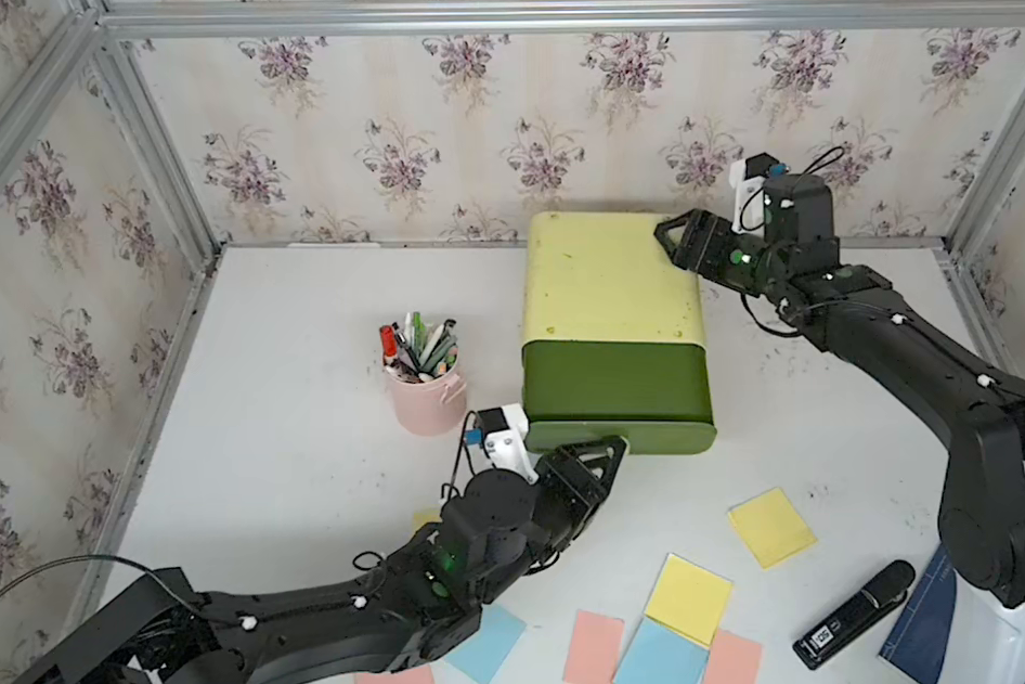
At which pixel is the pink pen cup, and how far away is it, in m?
(433, 405), 0.962 m
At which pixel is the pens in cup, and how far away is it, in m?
(412, 348), 0.981 m
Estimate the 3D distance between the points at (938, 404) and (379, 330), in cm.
61.2
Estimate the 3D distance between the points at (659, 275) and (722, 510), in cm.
29.3
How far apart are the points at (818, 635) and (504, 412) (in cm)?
40.3
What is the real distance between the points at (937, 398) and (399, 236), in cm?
87.7
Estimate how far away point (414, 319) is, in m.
0.975
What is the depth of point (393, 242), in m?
1.254
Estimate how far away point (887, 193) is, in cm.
122.5
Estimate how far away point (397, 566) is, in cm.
63.7
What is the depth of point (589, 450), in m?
0.764
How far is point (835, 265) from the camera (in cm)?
75.6
